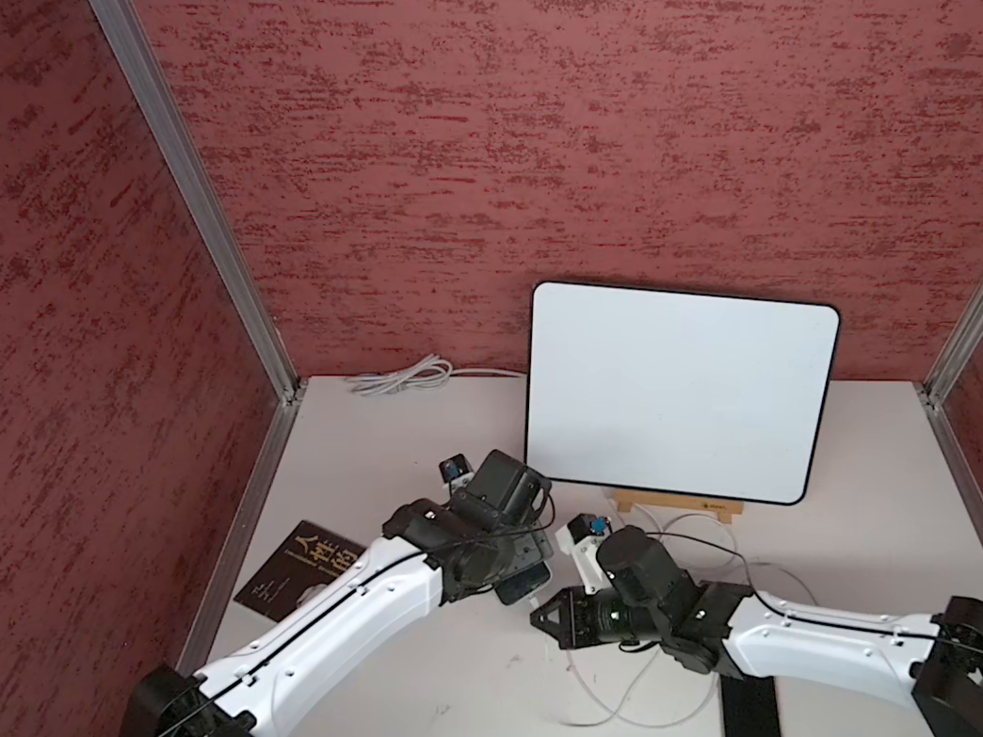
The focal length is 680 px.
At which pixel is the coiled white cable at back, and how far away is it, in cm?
(366, 384), 119.3 cm
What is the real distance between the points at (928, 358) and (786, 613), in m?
0.847
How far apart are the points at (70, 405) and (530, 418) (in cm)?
54.4
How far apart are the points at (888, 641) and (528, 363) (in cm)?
61.0
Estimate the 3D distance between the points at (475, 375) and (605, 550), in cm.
64.9
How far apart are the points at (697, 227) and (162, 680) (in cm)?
87.6
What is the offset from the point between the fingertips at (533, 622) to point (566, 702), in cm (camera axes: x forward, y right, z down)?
5.3, 3.8, 11.6
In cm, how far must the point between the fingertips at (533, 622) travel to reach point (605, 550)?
19.1
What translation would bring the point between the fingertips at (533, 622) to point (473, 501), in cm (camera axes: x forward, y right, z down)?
-18.6, -4.3, -16.1
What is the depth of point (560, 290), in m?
0.934
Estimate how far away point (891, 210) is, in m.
1.008
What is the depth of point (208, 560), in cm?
103.1
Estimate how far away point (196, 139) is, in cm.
92.7
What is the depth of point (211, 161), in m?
0.951
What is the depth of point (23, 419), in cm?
68.4
